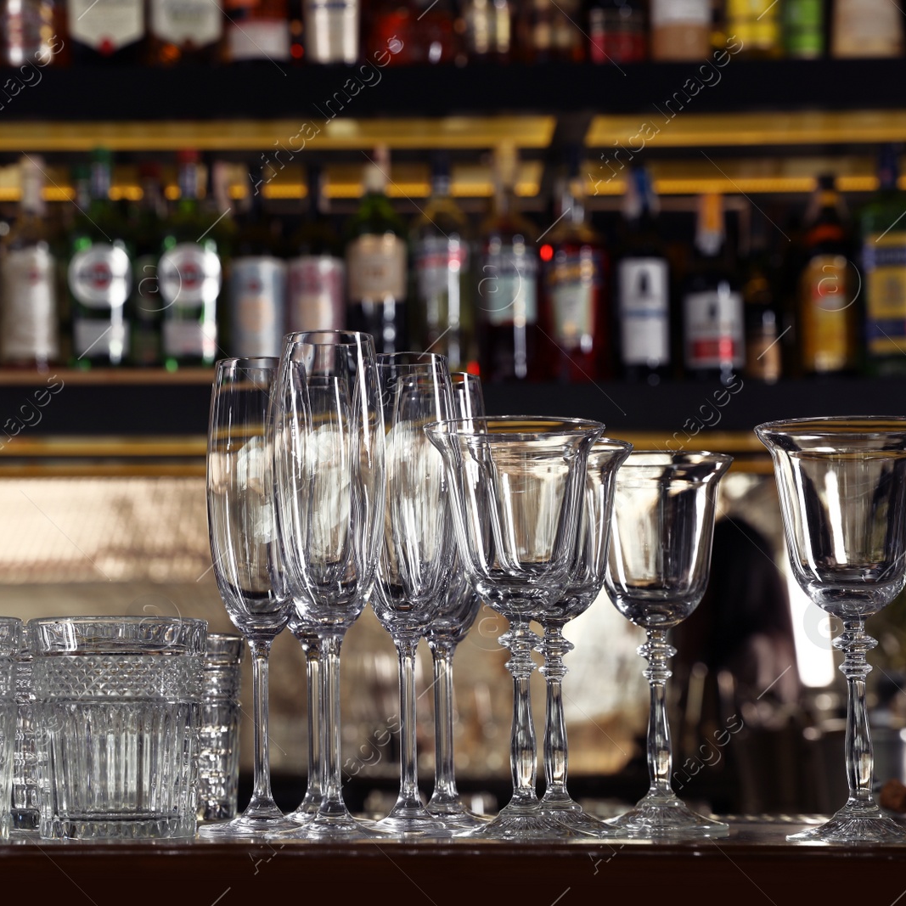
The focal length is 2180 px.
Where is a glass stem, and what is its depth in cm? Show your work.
Pixel: (857, 715)
Endpoints: (852, 620), (861, 808)
Apparent size = √((861 − 852)² + (808 − 620)²) = 188 px
Physical size ≈ 8.4 cm
Depth = focal length × physical size ÷ apparent size = 2180 × 8.4 ÷ 188 = 97.4 cm
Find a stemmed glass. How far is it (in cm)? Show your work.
Pixel: (329, 518)
Endpoints: (326, 330), (329, 835)
Apparent size = √((329 − 326)² + (835 − 330)²) = 505 px
Physical size ≈ 22.6 cm
Depth = focal length × physical size ÷ apparent size = 2180 × 22.6 ÷ 505 = 97.6 cm
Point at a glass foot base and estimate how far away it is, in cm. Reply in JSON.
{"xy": [861, 830], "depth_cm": 95.5}
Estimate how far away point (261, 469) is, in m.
0.997
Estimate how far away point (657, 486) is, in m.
1.047
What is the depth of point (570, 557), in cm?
96.7
